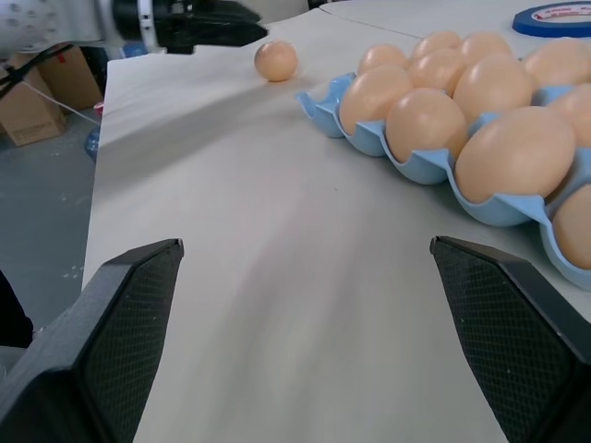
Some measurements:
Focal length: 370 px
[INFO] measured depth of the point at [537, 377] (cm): 6.2
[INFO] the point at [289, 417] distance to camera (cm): 12.8
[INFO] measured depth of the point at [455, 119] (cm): 18.5
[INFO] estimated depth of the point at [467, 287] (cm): 8.4
